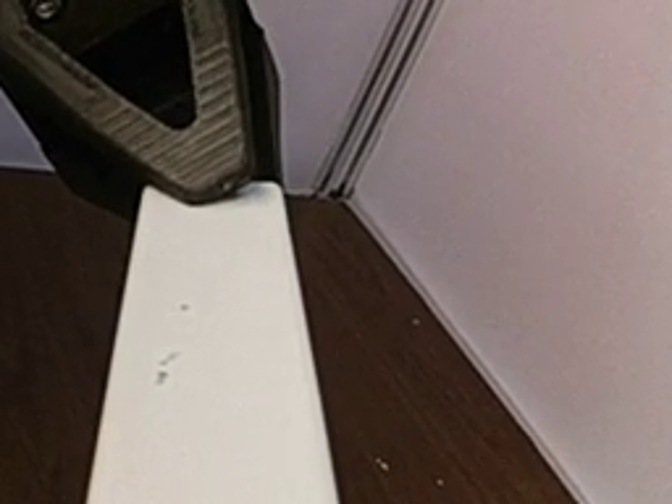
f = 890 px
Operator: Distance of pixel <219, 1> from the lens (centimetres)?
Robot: 18.1 cm
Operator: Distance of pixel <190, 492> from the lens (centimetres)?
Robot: 9.5 cm
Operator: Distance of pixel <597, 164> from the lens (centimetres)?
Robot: 76.0 cm
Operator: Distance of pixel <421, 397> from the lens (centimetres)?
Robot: 73.7 cm
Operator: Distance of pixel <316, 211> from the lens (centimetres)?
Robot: 93.5 cm
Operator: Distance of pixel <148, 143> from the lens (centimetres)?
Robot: 17.0 cm
